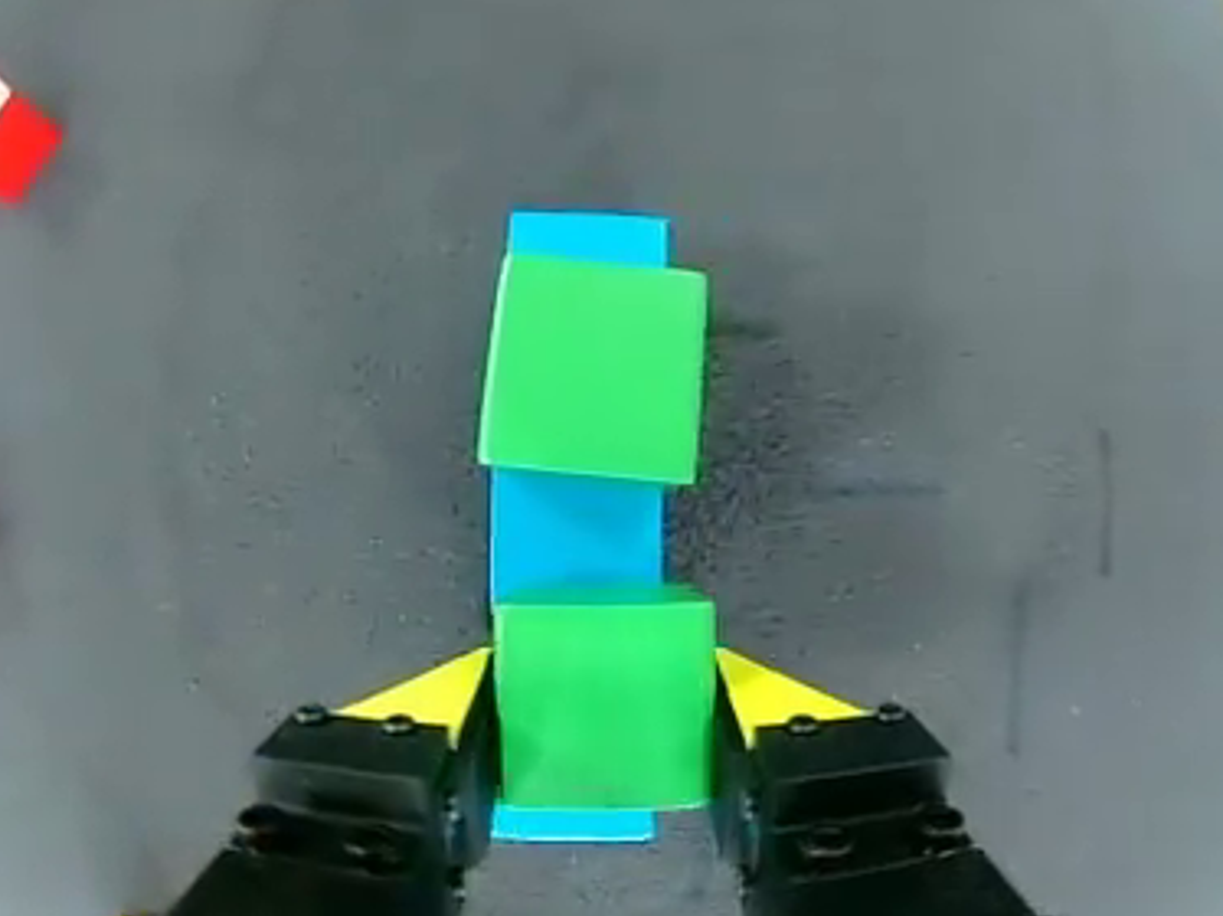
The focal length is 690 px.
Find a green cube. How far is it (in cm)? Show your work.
Pixel: (593, 341)
Endpoints: (489, 360), (701, 378)
Apparent span = sqrt((701 - 489)^2 + (378 - 360)^2) = 213 px
Physical span: about 2.9 cm
Distance from the camera = focal length * physical span / apparent span = 690 * 2.9 / 213 = 9.4 cm
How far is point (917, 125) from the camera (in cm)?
17.0
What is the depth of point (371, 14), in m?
0.166
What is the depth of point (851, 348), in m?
0.158
